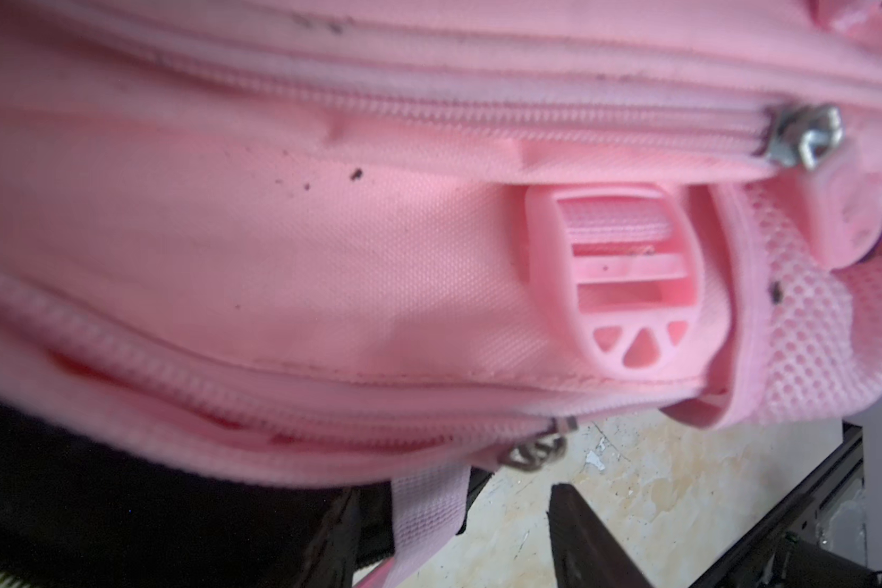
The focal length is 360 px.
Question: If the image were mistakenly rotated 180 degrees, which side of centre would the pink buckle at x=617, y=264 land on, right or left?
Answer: Left

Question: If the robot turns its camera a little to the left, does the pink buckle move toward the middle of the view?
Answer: No

